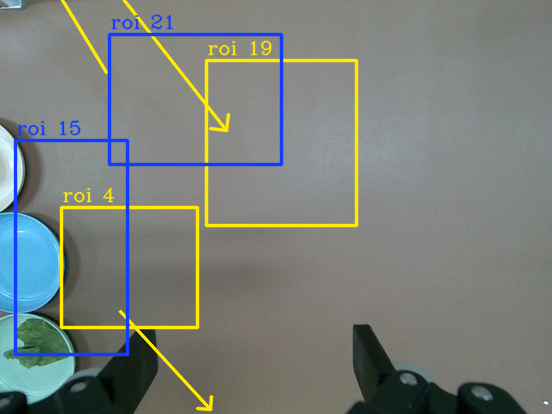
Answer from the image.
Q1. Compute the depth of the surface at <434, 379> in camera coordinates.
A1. approximately 63.5 centimetres

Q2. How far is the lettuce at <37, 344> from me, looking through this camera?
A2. approximately 65.8 centimetres

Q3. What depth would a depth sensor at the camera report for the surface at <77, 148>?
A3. approximately 64.2 centimetres

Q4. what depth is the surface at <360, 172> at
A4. approximately 61.3 centimetres

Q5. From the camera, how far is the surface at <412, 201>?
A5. approximately 61.2 centimetres

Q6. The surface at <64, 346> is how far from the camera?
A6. approximately 65.8 centimetres

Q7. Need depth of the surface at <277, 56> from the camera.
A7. approximately 60.6 centimetres

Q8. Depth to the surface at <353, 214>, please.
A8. approximately 62.0 centimetres

